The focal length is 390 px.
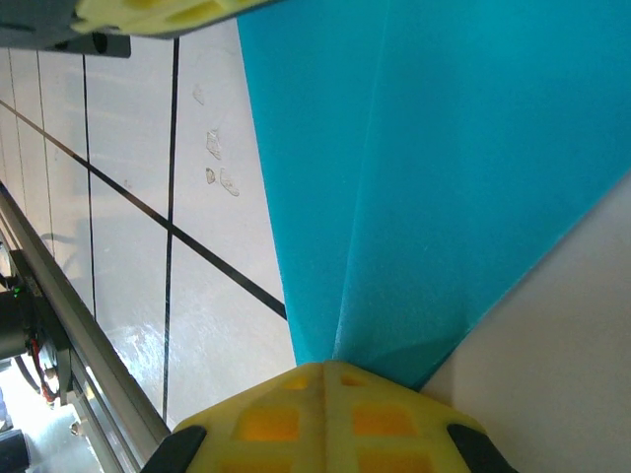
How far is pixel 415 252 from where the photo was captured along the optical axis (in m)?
0.074

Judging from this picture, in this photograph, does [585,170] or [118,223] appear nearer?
[585,170]

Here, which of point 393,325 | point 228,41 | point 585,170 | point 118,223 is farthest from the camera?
point 118,223

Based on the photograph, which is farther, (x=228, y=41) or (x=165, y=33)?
(x=228, y=41)

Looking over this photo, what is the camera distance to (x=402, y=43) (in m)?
0.070

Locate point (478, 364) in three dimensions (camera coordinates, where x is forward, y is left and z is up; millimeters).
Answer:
(68, -29, -22)

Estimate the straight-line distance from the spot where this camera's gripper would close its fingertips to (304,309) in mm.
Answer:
19

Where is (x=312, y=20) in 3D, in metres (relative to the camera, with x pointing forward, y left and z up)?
(0.084, 0.001, 0.048)

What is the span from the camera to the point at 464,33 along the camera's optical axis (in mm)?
62

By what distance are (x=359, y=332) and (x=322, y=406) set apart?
2.2 centimetres

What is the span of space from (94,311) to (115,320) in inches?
1.63

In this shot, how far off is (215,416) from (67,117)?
0.751 feet

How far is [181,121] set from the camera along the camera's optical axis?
0.131 meters

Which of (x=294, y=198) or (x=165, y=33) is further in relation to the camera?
(x=294, y=198)

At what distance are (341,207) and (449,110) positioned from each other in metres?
0.030

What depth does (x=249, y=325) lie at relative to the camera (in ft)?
0.391

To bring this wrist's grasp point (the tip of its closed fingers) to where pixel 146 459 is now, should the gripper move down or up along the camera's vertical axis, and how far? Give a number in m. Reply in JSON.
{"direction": "down", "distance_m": 0.084}

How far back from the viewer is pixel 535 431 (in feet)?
0.207

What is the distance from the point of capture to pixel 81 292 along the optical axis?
0.864 ft

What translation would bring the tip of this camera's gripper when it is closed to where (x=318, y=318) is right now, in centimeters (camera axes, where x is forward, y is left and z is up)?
(0.3, 0.1, 1.5)

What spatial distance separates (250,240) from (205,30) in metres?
0.063

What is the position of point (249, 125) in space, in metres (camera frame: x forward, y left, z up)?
(0.105, 0.018, 0.031)

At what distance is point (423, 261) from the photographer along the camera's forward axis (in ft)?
0.241

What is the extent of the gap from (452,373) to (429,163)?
0.039m

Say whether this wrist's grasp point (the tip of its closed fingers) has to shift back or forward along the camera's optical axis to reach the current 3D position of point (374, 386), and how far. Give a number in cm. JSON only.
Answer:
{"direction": "back", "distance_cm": 1.7}

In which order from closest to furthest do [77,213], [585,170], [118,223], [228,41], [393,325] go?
[585,170], [393,325], [228,41], [118,223], [77,213]

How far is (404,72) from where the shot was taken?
0.070 metres
